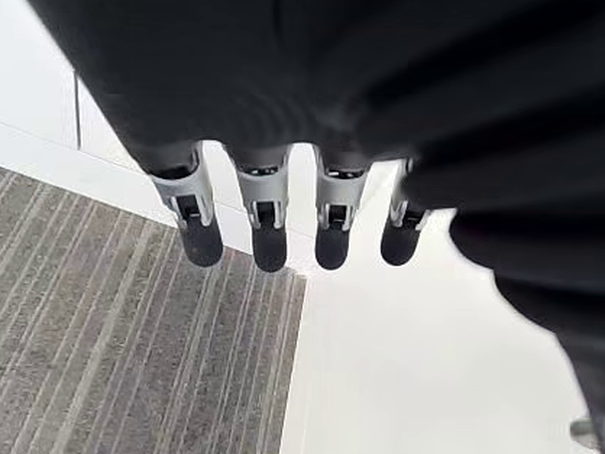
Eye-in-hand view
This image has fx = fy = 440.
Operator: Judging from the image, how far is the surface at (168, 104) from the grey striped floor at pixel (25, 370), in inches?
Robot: 23.8
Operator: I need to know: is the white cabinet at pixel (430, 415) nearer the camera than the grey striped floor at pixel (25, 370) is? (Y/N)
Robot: Y
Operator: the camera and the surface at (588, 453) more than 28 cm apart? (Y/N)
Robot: N
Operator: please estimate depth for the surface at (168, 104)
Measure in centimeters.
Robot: 8.2
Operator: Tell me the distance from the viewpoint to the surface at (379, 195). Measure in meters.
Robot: 0.562
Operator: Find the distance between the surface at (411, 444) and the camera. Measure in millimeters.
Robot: 301
